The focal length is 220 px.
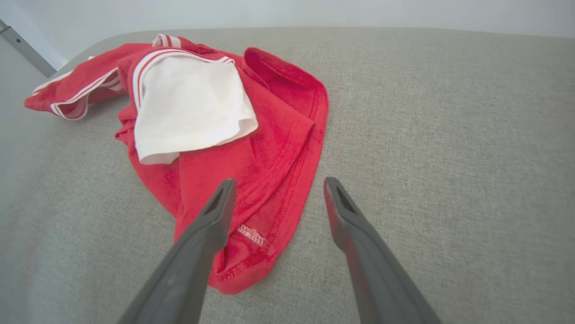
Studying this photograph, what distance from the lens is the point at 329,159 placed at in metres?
0.187

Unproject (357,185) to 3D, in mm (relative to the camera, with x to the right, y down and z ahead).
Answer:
(55, 6, 171)

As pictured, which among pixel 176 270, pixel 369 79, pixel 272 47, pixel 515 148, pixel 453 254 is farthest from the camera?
pixel 272 47

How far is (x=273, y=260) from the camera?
0.153 meters

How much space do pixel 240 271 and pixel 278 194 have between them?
0.063 m

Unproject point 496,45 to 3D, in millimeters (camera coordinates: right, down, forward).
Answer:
(253, -160, 250)

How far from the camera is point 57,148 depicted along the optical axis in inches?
10.46

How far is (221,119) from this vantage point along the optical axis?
0.180m

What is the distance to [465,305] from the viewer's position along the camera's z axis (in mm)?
126

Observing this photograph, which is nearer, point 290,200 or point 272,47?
point 290,200

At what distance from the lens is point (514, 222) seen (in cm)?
14.2

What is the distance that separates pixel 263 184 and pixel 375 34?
10.89 inches

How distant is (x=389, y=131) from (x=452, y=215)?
0.274 feet

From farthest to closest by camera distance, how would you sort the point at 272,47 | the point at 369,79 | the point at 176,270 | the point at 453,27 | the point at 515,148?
the point at 453,27 > the point at 272,47 > the point at 369,79 > the point at 515,148 > the point at 176,270

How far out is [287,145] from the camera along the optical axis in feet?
0.618

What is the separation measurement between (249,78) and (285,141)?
0.079m

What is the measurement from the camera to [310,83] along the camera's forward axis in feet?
0.723

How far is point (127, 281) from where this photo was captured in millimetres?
173

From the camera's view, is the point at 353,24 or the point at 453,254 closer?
the point at 453,254

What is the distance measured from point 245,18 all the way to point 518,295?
64.6 centimetres

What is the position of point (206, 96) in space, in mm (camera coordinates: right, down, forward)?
(-70, -72, 191)

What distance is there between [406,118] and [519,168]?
0.301ft

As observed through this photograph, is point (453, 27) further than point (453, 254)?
Yes
